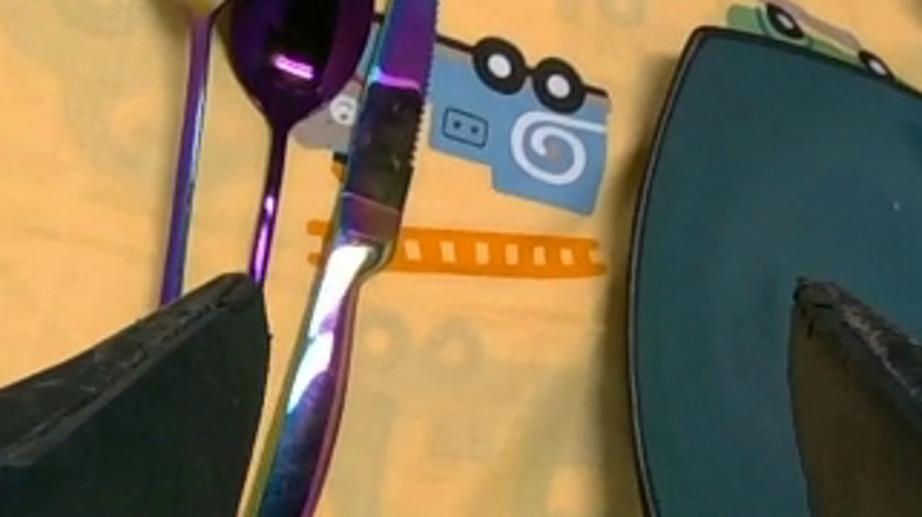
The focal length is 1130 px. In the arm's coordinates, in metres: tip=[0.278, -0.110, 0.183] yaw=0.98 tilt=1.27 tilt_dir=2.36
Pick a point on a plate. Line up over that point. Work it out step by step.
Plate: at (799, 165)
Where the gripper would land: (201, 424)
Gap right in the image ≈ 0.186 m
Gap up in the image ≈ 0.097 m
Image right, in the arm's axes = (cos(yaw), sin(yaw)) = (cos(0.98), sin(0.98)) = (0.557, 0.830)
Image up, in the arm's axes = (-sin(yaw), cos(yaw)) = (-0.830, 0.557)
Move = gap right × image right + gap up × image up = 0.186 × (0.557, 0.830) + 0.097 × (-0.830, 0.557) = (0.023, 0.208) m
New position = tip + move = (0.278, -0.110) + (0.023, 0.208) = (0.301, 0.098) m
Length of the move = √(0.023² + 0.208²) = 0.209 m
Lined up before moving (within 0.02 m)? 0.209 ≥ 0.02, so no
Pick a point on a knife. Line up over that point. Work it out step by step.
Knife: at (377, 173)
Where the gripper would land: (201, 424)
Gap right in the image ≈ 0.042 m
Gap up in the image ≈ 0.074 m
Image right, in the arm's axes = (cos(yaw), sin(yaw)) = (cos(0.98), sin(0.98)) = (0.557, 0.830)
Image up, in the arm's axes = (-sin(yaw), cos(yaw)) = (-0.830, 0.557)
Move = gap right × image right + gap up × image up = 0.042 × (0.557, 0.830) + 0.074 × (-0.830, 0.557) = (-0.038, 0.076) m
New position = tip + move = (0.278, -0.110) + (-0.038, 0.076) = (0.240, -0.034) m
Length of the move = √((-0.038)² + 0.076²) = 0.085 m
Lined up before moving (within 0.02 m)? 0.085 ≥ 0.02, so no
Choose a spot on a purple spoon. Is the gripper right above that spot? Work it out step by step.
Purple spoon: at (303, 24)
Where the gripper would land: (201, 424)
Gap right in the image ≈ 0.012 m
Gap up in the image ≈ 0.107 m
Image right, in the arm's axes = (cos(yaw), sin(yaw)) = (cos(0.98), sin(0.98)) = (0.557, 0.830)
Image up, in the arm's axes = (-sin(yaw), cos(yaw)) = (-0.830, 0.557)
Move = gap right × image right + gap up × image up = 0.012 × (0.557, 0.830) + 0.107 × (-0.830, 0.557) = (-0.082, 0.070) m
New position = tip + move = (0.278, -0.110) + (-0.082, 0.070) = (0.196, -0.040) m
Length of the move = √((-0.082)² + 0.070²) = 0.108 m
Lined up (within 0.02 m)? 0.108 ≥ 0.02, so no
